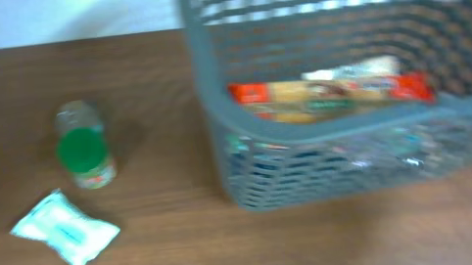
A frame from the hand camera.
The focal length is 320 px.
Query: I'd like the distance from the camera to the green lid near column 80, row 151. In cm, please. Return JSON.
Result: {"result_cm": 45.4}
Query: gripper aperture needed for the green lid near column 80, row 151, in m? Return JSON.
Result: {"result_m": 0.067}
